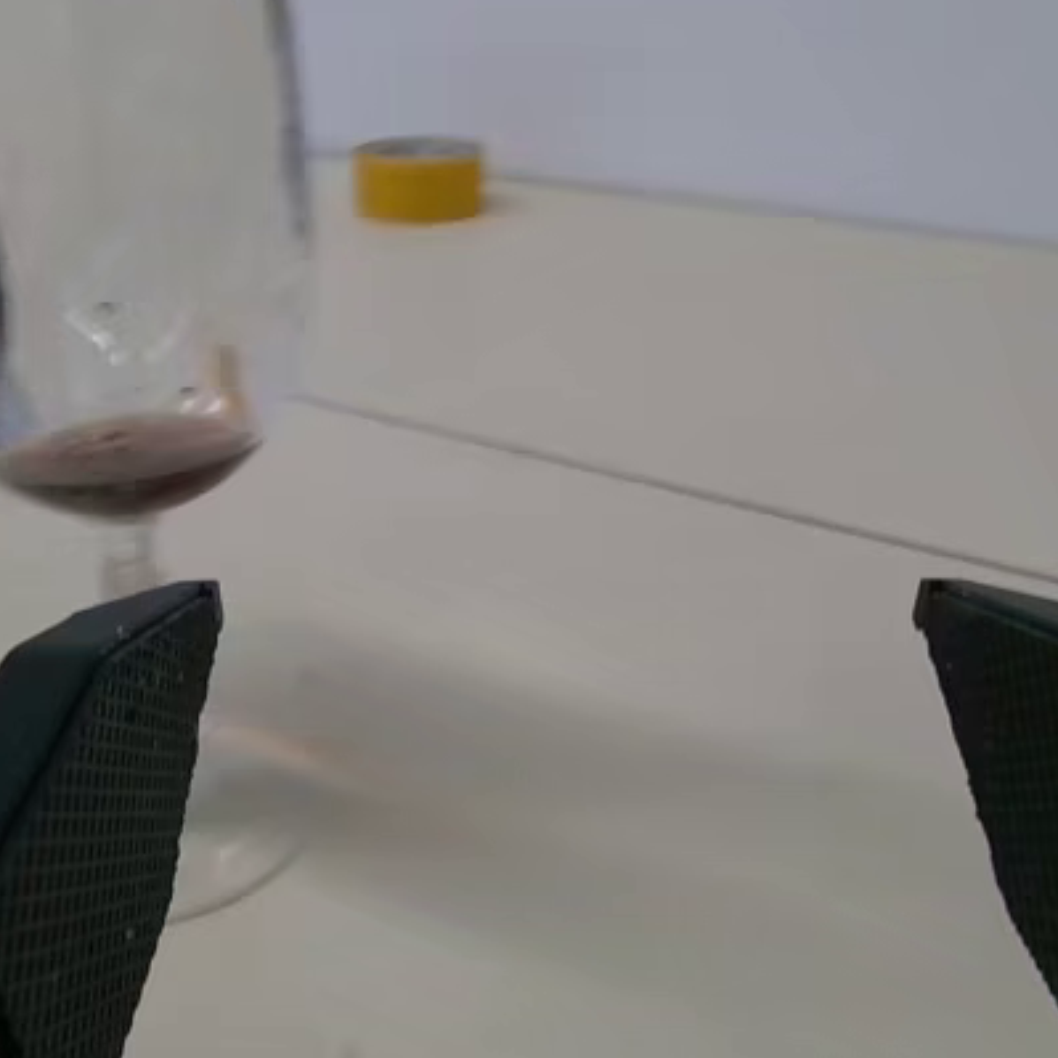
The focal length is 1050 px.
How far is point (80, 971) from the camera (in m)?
0.069
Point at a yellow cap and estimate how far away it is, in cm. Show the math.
Pixel: (407, 181)
Endpoints: (353, 180), (481, 180)
Span in pixels = 481 − 353 = 128 px
Actual span ≈ 7.9 cm
Distance from the camera = focal length × actual span / span in pixels = 1050 × 7.9 / 128 = 64.8 cm
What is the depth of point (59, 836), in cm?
6.6
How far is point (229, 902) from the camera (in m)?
0.206
